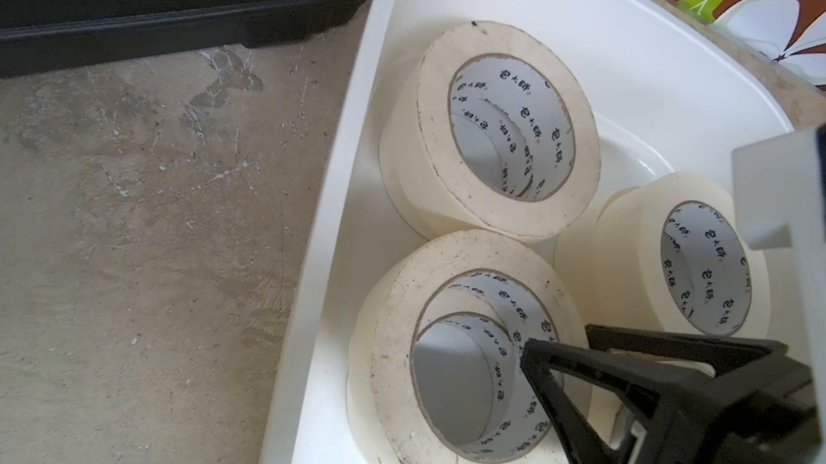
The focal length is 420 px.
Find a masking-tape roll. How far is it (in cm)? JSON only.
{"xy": [489, 139], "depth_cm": 30.8}
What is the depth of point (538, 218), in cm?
21.5
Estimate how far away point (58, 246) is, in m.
0.203
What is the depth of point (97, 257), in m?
0.208
